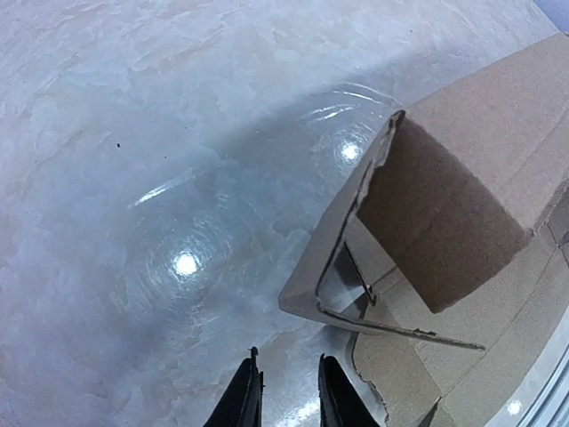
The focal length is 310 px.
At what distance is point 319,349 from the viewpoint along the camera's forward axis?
0.521ft

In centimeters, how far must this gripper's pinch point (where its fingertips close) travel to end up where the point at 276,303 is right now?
6.8

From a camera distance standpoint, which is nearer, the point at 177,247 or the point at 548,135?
the point at 548,135

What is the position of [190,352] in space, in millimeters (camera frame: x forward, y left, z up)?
(149, 50, -72)

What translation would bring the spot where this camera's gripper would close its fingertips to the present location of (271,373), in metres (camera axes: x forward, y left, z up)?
(0.058, 0.009, -0.033)

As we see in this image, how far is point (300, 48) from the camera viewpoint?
0.209m

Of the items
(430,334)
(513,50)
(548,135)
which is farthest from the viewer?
(513,50)

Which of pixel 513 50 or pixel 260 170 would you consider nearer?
pixel 260 170

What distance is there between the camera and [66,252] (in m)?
0.150

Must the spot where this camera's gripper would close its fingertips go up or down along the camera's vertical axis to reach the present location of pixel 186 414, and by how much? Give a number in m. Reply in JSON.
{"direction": "down", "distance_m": 0.056}

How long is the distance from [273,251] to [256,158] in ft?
0.180

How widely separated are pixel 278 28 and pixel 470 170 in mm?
201

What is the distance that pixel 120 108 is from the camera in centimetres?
17.7

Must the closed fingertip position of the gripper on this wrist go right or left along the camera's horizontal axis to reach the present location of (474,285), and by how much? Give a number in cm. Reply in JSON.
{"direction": "right", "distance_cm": 5.4}

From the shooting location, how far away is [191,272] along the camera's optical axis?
16.0 cm

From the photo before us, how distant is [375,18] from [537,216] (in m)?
0.246

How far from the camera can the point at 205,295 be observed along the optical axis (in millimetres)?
158

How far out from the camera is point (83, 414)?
127mm

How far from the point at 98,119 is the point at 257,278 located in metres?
0.144

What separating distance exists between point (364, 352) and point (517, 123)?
13.7 cm

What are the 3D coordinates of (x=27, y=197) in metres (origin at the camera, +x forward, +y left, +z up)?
(0.153, 0.165, 0.010)

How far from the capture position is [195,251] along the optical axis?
0.163 m

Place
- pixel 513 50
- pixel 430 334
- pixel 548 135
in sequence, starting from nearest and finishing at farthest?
pixel 548 135 → pixel 430 334 → pixel 513 50

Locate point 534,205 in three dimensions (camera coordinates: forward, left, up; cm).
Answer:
(6.3, -6.4, 0.2)

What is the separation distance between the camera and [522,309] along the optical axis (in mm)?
179

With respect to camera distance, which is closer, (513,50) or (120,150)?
(120,150)

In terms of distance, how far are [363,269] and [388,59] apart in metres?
0.166
